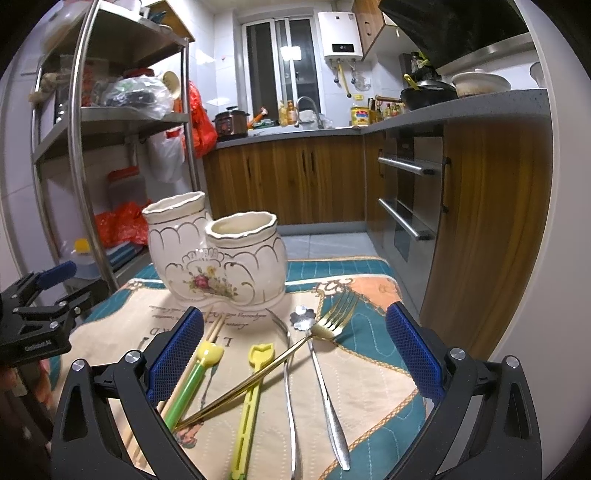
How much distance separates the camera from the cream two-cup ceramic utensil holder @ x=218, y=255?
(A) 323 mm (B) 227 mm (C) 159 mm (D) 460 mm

B

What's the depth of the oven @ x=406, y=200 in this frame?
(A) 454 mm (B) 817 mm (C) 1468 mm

B

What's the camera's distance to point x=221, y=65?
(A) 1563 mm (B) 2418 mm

A

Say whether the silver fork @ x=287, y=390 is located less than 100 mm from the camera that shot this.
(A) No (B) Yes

A

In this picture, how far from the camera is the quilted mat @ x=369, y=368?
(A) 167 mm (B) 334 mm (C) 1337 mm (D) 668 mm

A

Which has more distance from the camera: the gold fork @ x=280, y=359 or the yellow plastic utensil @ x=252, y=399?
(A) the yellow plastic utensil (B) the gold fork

B

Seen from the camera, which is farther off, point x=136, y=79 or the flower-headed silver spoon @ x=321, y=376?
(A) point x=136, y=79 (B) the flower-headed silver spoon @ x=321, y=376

A

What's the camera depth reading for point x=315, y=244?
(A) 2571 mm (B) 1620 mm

B

